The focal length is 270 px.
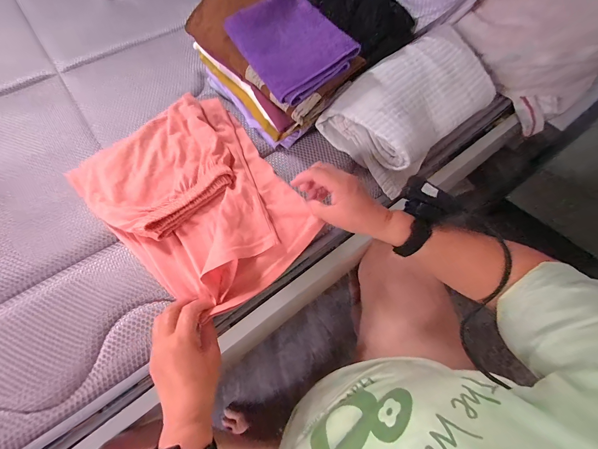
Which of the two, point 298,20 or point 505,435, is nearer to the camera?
point 505,435

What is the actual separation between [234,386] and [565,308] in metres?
0.756

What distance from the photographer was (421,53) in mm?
436

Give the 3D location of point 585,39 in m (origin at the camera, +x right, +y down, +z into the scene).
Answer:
(0.465, -0.301, 0.443)

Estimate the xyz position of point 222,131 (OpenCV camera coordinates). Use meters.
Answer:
(-0.133, -0.162, 0.476)

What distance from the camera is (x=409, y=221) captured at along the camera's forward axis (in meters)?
0.341

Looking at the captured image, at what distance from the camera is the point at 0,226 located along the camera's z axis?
41.0cm

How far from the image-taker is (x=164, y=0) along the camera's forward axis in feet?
2.463

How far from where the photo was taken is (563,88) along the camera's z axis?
0.526 metres

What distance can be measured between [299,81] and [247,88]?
103 mm

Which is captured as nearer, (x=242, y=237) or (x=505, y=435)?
(x=505, y=435)

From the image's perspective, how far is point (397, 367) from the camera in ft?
1.211

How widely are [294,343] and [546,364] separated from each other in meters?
0.668

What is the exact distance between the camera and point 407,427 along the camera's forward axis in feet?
0.857

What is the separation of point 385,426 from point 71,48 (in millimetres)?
973

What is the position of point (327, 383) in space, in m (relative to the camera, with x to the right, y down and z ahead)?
(0.049, 0.275, 0.472)

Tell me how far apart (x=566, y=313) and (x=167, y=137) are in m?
0.569

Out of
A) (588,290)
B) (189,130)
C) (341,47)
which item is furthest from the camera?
(189,130)

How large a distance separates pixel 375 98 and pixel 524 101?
0.359 meters

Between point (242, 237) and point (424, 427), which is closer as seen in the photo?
point (424, 427)

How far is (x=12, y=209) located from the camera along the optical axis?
42.9 cm

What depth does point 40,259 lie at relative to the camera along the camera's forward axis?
40.5cm

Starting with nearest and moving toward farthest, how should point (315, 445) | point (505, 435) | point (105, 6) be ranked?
point (505, 435), point (315, 445), point (105, 6)
